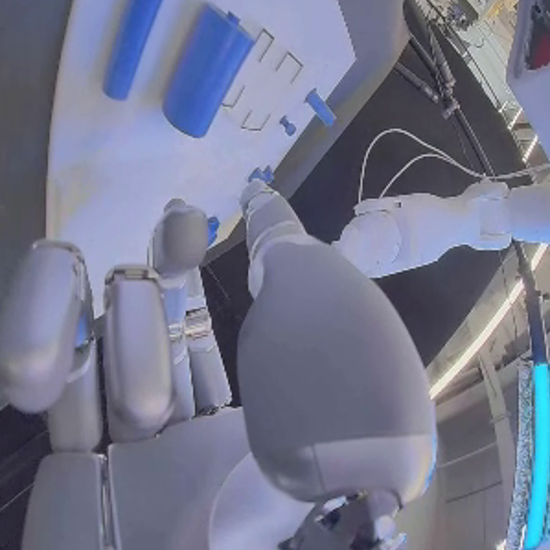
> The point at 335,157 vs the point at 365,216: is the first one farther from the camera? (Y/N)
Y
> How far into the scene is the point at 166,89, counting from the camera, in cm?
12.9
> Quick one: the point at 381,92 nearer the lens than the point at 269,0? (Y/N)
N
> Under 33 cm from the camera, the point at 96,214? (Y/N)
Y
